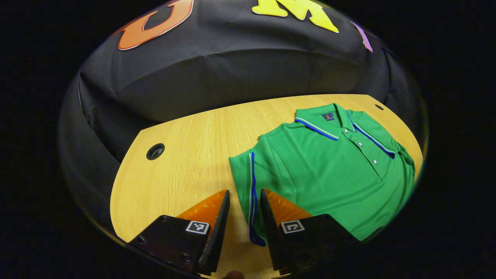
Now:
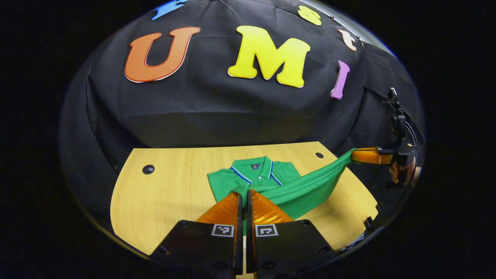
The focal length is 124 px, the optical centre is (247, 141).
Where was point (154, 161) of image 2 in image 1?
[165, 137]
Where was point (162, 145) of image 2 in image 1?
[178, 114]
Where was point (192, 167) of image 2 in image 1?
[229, 130]
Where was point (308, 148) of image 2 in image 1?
[366, 100]
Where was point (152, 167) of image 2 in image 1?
[161, 147]
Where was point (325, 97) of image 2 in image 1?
[361, 46]
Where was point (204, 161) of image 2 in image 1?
[249, 119]
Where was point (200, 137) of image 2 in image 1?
[233, 90]
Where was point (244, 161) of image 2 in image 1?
[310, 109]
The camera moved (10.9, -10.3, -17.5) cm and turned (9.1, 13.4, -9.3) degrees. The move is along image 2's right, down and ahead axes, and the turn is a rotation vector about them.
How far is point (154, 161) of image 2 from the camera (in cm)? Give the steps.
Same point in image 1: (165, 137)
Lens distortion: too large to triangulate
Depth ≈ 39.0 cm
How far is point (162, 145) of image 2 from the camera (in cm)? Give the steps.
Same point in image 1: (178, 114)
Lens distortion: too large to triangulate
Depth ≈ 46.5 cm
